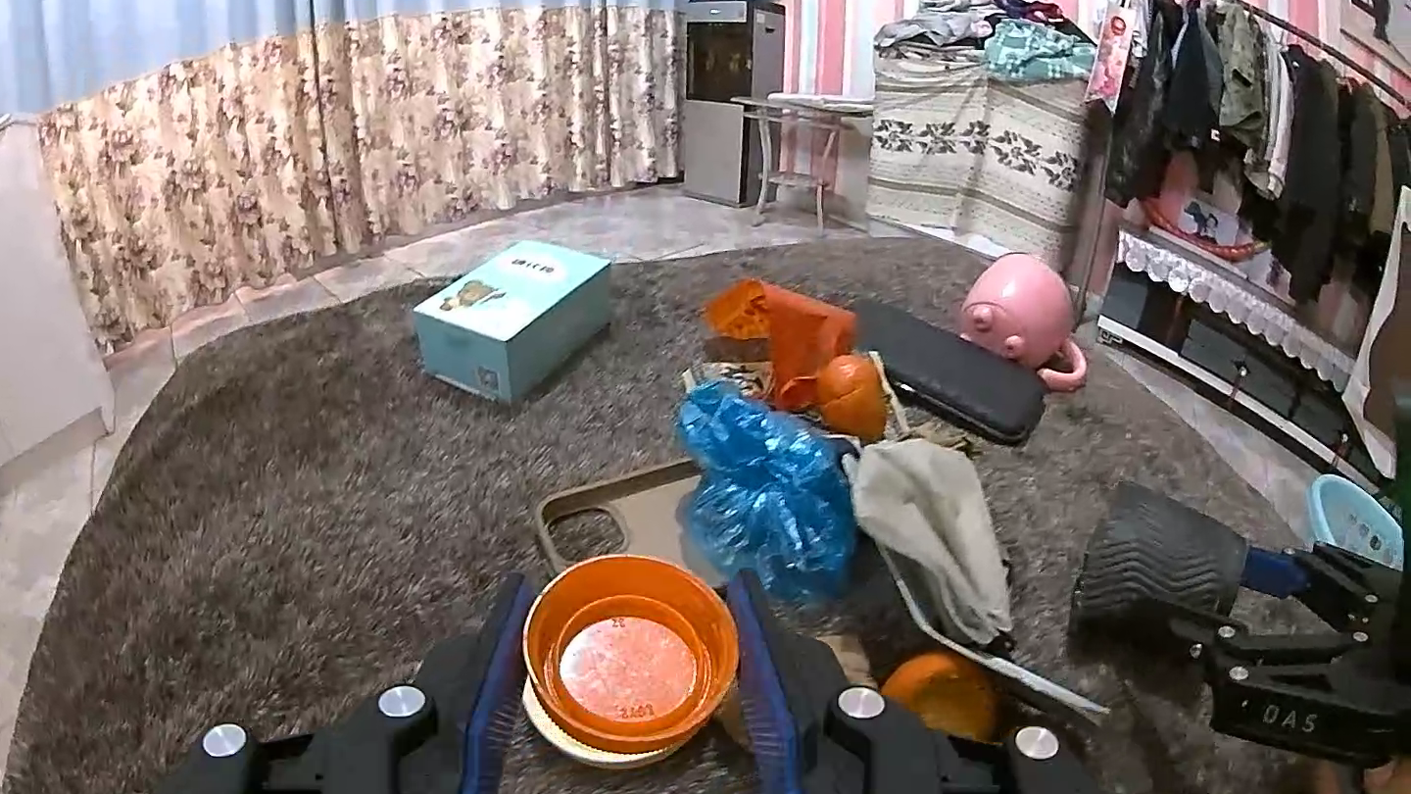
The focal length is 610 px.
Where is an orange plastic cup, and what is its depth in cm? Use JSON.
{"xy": [631, 649], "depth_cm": 11.1}
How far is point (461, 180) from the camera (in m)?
2.303
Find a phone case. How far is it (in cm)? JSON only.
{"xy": [620, 513], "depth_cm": 26.7}
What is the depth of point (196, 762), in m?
0.055
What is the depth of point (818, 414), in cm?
29.9
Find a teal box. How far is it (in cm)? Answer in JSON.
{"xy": [511, 316], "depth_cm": 32.1}
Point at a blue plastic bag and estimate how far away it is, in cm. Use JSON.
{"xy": [765, 492], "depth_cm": 22.7}
